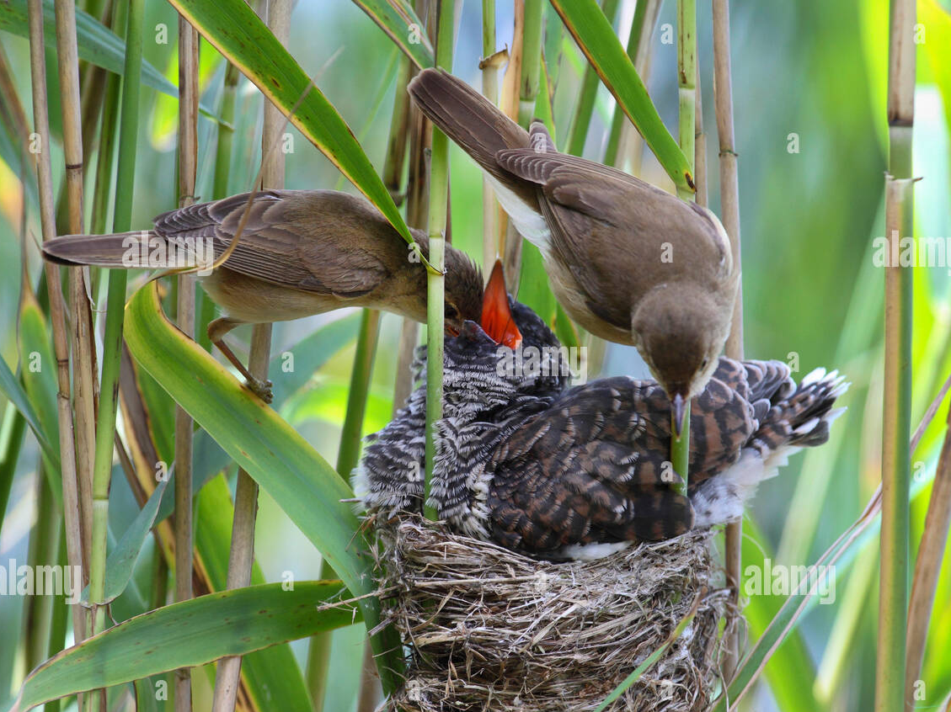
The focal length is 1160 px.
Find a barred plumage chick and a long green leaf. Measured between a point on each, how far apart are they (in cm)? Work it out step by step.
Barred plumage chick: pixel (590, 450), depth ≈ 35.8 cm
Long green leaf: pixel (263, 454), depth ≈ 30.3 cm
Offset in the image plane ≈ 8.8 cm
Depth offset = 35.8 - 30.3 = 5.5 cm
Distance = √(offset in the image plane² + depth offset²) = √(8.8² + 5.5²) = 10.4 cm
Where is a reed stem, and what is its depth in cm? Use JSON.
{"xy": [189, 330], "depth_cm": 33.3}
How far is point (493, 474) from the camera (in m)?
0.36
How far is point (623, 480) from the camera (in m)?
0.35
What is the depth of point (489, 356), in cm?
37.4
